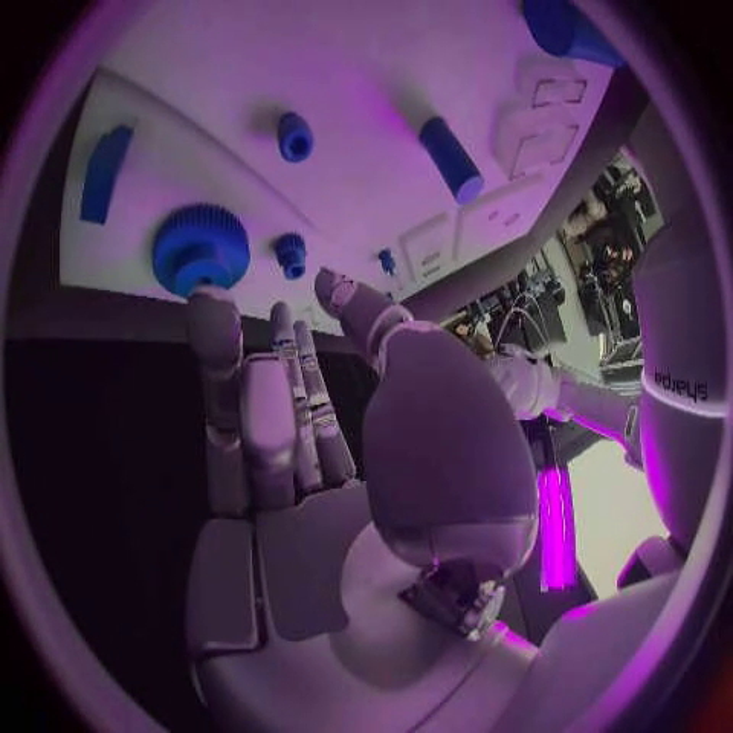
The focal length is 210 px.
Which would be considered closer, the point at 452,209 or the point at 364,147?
the point at 364,147

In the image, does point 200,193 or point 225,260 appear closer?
point 200,193

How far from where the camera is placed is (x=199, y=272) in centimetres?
9.6

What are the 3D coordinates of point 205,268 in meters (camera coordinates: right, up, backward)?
(-0.091, 0.047, -0.096)

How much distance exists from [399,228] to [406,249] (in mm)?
43

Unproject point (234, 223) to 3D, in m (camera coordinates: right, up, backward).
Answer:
(-0.074, 0.067, -0.097)

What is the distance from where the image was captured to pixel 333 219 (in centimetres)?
13.0

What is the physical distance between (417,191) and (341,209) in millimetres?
59

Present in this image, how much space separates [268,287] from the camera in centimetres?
17.2

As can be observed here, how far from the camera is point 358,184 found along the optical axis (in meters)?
0.108

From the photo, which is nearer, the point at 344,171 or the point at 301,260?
the point at 344,171

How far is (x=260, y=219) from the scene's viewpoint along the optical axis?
0.342ft

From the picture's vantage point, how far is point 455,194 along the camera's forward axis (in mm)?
82

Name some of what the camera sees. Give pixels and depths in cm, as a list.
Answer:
- blue gear (199,246): 8.9 cm

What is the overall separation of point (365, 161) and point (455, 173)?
0.164 feet

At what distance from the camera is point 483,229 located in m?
0.210

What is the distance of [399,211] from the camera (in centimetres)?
14.6

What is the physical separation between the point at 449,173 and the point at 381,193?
0.178 ft
